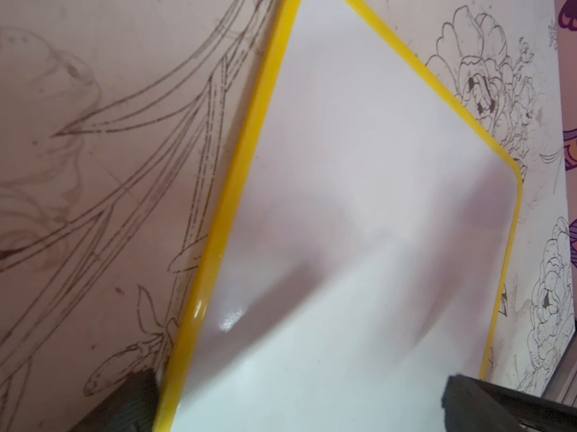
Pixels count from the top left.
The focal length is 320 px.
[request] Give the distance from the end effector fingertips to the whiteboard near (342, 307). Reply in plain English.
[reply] About 4.6 centimetres.
